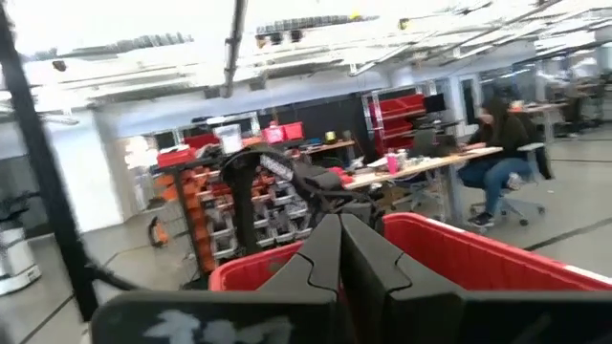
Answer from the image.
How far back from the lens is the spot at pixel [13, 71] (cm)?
61.8 centimeters
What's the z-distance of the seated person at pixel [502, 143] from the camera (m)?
2.760 meters
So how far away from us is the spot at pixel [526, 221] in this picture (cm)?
286.0 centimeters
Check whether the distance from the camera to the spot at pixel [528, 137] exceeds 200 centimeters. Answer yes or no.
yes
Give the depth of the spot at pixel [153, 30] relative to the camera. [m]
3.188 meters
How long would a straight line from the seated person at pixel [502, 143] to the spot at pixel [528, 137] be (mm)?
257 millimeters
